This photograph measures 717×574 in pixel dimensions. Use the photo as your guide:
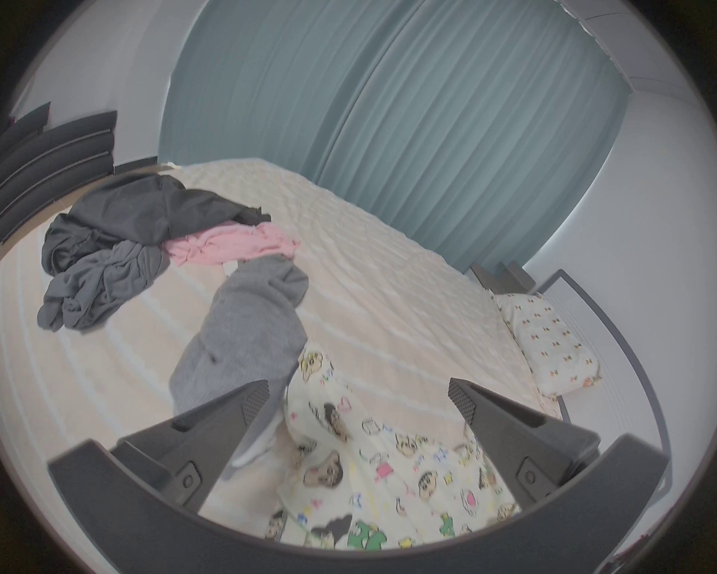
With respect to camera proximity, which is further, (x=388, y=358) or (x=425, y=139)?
(x=425, y=139)

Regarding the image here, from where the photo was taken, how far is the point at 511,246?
49.05 inches

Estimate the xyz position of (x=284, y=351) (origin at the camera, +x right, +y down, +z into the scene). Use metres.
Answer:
(-0.085, 0.076, 0.212)

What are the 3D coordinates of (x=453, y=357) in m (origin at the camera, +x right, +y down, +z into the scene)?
(0.247, 0.181, 0.447)

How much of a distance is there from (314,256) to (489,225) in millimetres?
1324

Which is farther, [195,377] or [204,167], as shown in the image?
[204,167]

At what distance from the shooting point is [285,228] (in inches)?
19.61

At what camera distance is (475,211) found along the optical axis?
3.760ft

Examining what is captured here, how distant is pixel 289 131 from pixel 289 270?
121.9 cm

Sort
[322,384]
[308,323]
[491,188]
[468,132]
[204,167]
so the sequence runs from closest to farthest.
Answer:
[322,384] < [308,323] < [204,167] < [468,132] < [491,188]

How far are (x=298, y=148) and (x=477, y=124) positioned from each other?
1131 millimetres

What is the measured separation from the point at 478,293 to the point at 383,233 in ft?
2.035

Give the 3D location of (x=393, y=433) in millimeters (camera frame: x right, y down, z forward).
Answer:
(55, 224, 248)

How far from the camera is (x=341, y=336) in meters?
0.347

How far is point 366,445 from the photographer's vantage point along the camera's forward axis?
0.218 meters

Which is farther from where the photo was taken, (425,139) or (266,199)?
(425,139)

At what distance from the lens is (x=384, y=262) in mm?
644

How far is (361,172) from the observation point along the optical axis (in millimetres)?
1121

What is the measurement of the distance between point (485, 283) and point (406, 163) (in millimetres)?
964

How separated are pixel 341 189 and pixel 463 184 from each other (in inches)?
31.71

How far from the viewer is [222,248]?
1.031ft

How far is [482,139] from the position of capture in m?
0.868

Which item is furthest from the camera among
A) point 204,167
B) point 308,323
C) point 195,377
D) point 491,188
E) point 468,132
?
point 491,188
